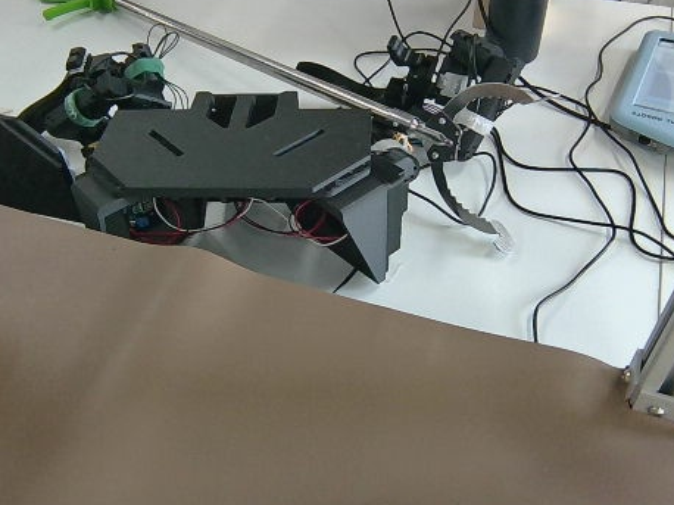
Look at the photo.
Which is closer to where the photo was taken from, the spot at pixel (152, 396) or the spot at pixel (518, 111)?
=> the spot at pixel (152, 396)
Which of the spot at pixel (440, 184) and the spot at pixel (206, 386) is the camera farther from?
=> the spot at pixel (440, 184)
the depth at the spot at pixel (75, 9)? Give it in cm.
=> 99.5 cm
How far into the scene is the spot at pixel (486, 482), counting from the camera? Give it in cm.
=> 40.9 cm
